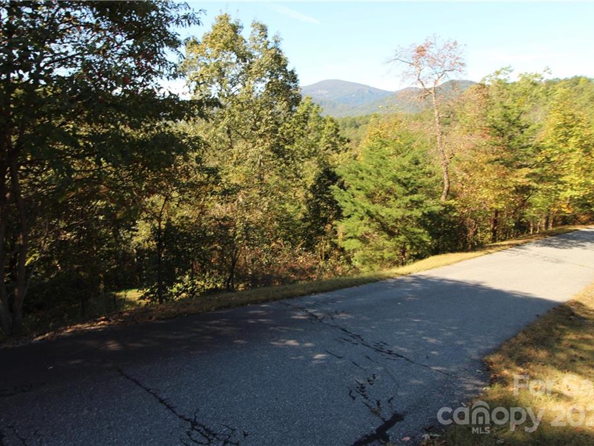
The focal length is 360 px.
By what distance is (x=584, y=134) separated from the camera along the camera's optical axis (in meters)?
23.3

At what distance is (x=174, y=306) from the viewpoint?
22.6 ft

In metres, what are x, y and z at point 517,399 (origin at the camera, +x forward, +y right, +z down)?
(4.43, 2.67, 2.13)

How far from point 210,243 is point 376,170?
874 centimetres

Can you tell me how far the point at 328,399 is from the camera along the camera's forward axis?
4124 mm

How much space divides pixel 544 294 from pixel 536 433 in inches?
280

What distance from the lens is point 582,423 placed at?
403cm

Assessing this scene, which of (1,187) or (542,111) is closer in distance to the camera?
(1,187)

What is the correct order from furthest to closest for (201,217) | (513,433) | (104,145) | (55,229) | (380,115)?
(380,115) → (201,217) → (55,229) → (104,145) → (513,433)

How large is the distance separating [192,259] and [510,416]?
23.5ft

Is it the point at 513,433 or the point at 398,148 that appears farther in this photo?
the point at 398,148

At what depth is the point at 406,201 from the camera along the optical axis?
14265mm

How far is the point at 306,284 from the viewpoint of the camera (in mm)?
9138

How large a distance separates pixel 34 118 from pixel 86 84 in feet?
3.08

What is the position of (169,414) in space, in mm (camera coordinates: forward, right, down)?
(3622, -1305, 1959)

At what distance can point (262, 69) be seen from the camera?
1684 cm

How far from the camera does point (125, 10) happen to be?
5327 mm

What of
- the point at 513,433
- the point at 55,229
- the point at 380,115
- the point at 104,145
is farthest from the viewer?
the point at 380,115

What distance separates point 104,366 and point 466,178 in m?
18.1

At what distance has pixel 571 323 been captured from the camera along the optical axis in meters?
7.66

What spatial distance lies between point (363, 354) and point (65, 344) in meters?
4.29

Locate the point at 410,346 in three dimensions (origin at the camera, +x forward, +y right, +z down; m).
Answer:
(5.81, 1.82, 1.99)

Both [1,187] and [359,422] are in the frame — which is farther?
[1,187]
